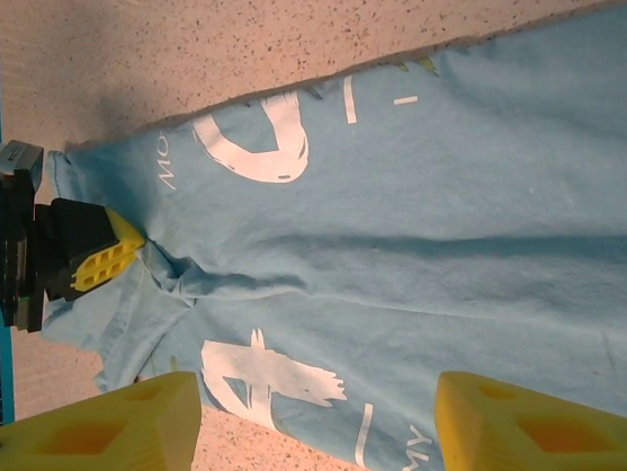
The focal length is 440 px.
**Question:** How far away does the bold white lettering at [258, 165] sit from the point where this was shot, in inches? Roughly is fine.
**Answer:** 11

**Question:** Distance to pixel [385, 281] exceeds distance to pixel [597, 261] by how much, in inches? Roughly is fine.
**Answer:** 2

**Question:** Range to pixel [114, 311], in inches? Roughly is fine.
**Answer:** 16

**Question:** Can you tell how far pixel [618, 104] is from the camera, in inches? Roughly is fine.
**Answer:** 7

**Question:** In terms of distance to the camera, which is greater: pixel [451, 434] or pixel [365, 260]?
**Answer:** pixel [365, 260]

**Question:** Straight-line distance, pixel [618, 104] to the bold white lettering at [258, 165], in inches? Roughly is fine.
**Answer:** 7

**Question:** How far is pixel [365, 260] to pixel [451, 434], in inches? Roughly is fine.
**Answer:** 6

